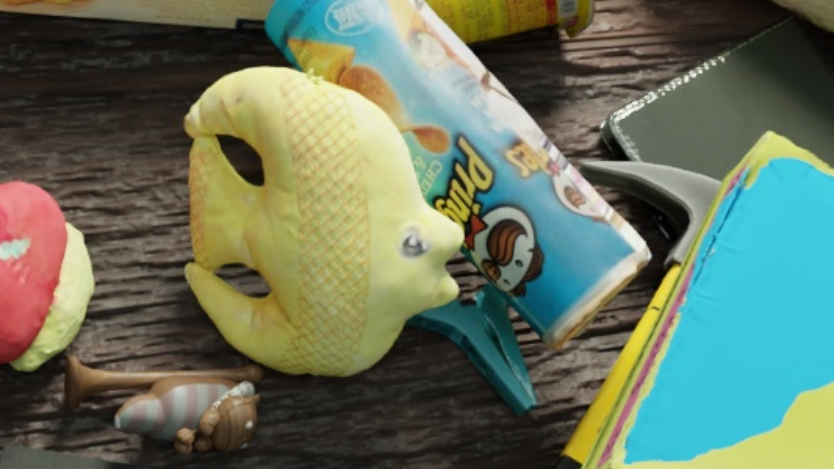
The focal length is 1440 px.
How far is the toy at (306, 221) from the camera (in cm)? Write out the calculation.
Edge pixels: (314, 76), (314, 376)
Actual span ≈ 15.5 cm
Span in pixels = 376 − 76 = 300 px
Depth = focal length × actual span ÷ span in pixels = 1440 × 15.5 ÷ 300 = 74.4 cm
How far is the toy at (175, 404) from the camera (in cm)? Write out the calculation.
Edge pixels: (63, 402), (257, 412)
Actual span ≈ 10.2 cm
Span in pixels = √((257 − 63)² + (412 − 402)²) = 194 px
Depth = focal length × actual span ÷ span in pixels = 1440 × 10.2 ÷ 194 = 75.7 cm
